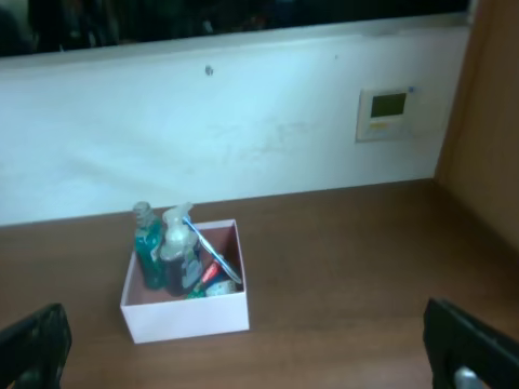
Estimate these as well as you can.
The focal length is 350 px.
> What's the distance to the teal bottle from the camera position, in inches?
24.6
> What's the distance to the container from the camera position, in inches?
21.6
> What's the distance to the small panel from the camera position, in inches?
32.3
